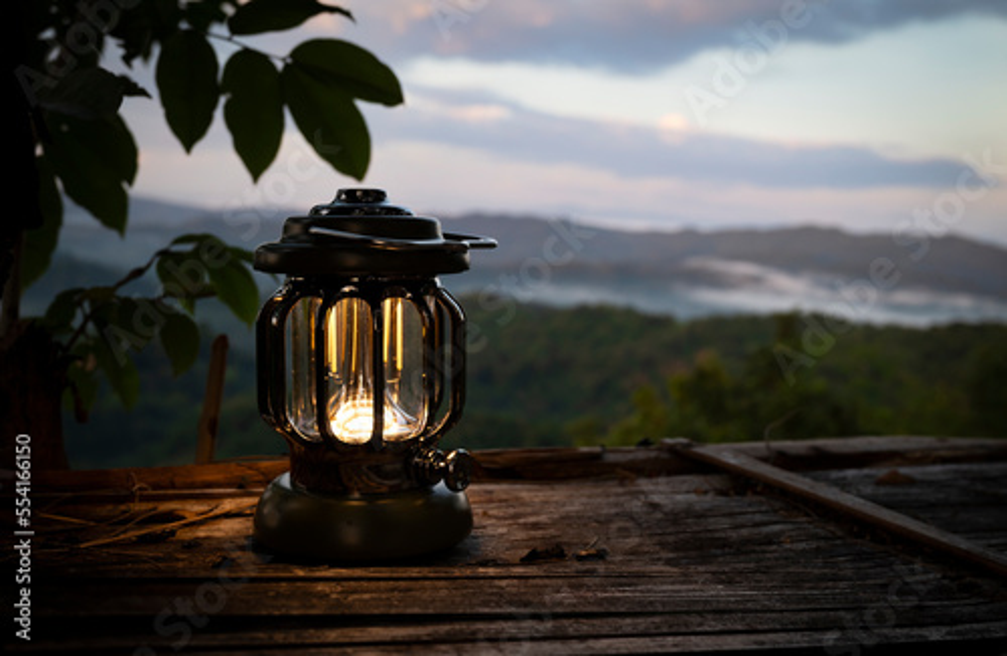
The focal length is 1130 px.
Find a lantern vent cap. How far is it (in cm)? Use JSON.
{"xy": [365, 240], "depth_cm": 54.3}
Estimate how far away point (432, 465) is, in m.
0.594
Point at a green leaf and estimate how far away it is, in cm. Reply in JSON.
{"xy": [254, 109], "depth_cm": 64.5}
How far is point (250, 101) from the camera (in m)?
0.646
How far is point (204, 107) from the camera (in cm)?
64.4
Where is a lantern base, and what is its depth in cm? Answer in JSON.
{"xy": [359, 522], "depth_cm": 57.3}
